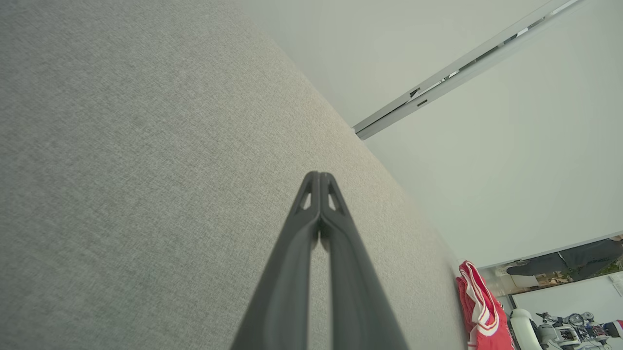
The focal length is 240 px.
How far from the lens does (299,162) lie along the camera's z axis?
29.4 cm

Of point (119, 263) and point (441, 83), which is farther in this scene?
point (441, 83)

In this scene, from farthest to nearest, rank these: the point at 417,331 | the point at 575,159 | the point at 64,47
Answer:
the point at 575,159, the point at 417,331, the point at 64,47

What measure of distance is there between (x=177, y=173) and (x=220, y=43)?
0.192 meters

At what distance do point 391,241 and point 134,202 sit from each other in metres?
0.348

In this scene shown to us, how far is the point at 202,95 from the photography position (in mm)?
231

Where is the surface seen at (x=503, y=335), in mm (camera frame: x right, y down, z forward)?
(395, 351, 463)

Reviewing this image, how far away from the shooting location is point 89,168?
144 mm

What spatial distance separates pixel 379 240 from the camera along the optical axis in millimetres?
354

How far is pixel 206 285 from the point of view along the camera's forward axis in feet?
0.551

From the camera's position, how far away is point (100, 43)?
0.592ft

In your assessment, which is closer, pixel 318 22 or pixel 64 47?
pixel 64 47

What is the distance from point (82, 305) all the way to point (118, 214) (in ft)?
0.173

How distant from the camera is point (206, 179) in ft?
0.645

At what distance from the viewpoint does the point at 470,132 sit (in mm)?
821

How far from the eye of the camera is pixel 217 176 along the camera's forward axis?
8.06 inches

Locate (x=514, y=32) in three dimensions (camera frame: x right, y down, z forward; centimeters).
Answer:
(54.7, -36.4, 61.1)

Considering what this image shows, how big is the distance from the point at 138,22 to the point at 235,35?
134 mm

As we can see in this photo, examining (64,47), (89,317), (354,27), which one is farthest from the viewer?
(354,27)

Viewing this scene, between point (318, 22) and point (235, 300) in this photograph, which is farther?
point (318, 22)

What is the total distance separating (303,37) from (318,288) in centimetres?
71.6

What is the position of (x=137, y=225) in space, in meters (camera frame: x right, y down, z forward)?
(-0.115, 0.039, 0.152)

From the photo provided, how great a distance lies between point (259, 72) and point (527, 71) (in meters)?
0.801
